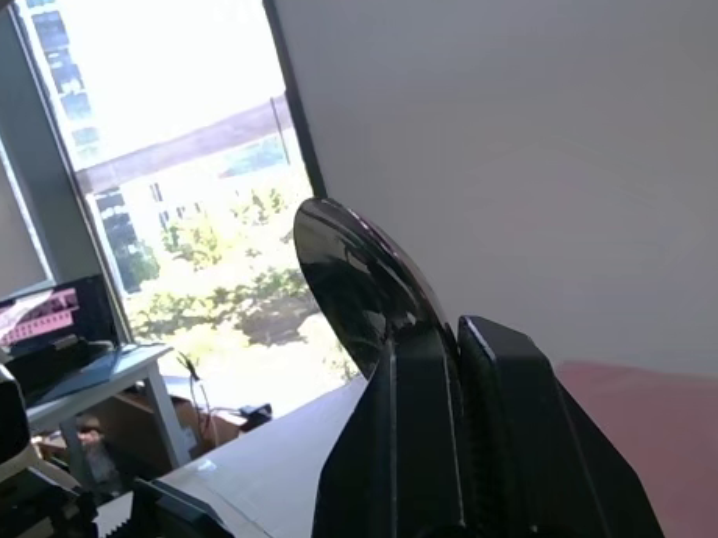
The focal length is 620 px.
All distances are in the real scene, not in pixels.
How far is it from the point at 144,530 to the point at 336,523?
198mm

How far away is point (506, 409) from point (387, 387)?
0.048 feet

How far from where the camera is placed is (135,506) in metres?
0.23

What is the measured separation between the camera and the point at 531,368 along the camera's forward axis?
0.08 meters

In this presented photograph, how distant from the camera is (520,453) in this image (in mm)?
65

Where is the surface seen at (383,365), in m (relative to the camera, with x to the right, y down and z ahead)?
(0.003, 0.013, 0.081)

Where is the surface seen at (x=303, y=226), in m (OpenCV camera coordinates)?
(-0.010, -0.007, 0.111)

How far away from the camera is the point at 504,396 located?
0.237 feet

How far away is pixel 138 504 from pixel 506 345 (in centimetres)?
19.9

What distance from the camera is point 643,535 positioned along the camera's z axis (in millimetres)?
60

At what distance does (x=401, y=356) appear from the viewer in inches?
3.23

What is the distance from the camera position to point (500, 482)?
0.07 meters

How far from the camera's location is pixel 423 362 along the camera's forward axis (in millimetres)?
80

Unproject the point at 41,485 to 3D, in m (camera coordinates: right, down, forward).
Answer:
(-0.115, 0.079, 0.219)

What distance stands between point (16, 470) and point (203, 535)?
0.07m

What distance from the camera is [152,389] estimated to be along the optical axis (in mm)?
1409
